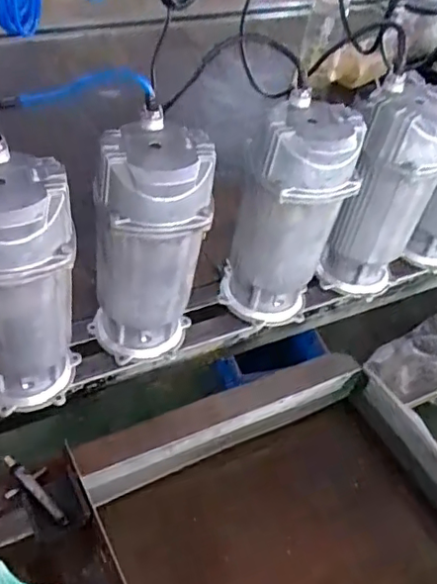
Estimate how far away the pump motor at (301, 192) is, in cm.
77.8
